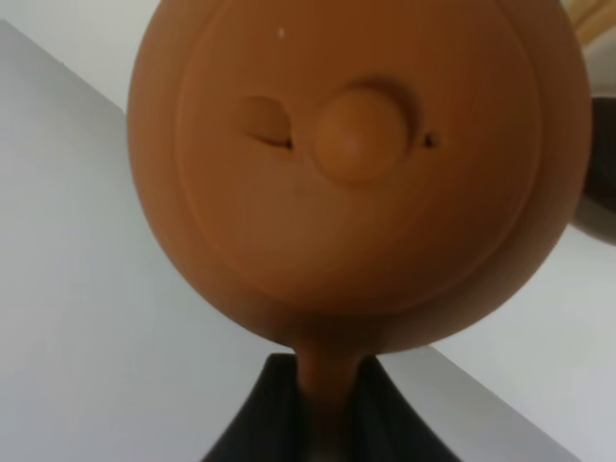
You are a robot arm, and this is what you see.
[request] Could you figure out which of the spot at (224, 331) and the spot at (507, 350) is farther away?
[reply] spot at (224, 331)
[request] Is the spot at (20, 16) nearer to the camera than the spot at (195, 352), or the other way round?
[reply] spot at (195, 352)
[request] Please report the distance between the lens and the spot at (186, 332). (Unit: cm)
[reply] 48.1
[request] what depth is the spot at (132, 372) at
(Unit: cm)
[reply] 46.7
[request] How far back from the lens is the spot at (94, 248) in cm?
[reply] 49.7
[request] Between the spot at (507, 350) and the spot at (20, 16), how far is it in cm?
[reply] 50.9
